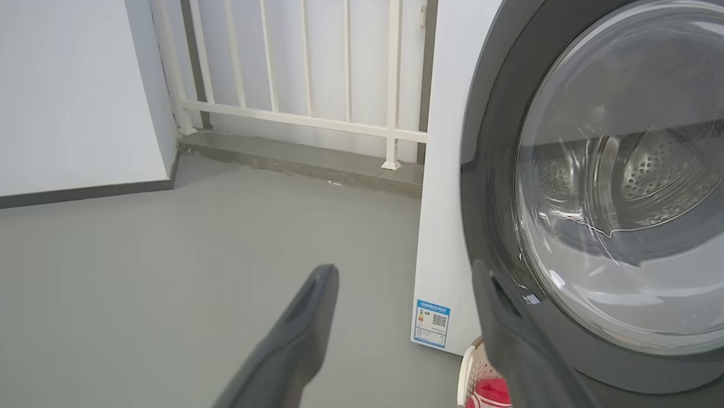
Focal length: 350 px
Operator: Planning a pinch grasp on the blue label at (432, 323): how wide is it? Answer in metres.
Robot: 0.065 m
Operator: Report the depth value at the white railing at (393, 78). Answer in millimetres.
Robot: 1182 mm
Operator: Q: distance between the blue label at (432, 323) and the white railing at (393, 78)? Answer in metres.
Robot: 0.848 m
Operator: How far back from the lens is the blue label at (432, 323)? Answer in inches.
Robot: 25.6 in
